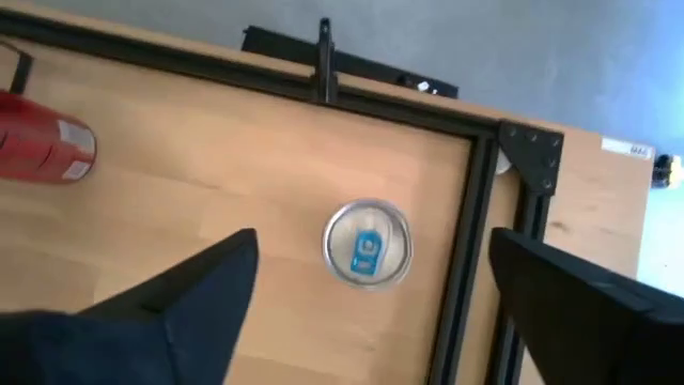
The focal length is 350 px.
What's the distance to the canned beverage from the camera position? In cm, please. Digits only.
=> 32
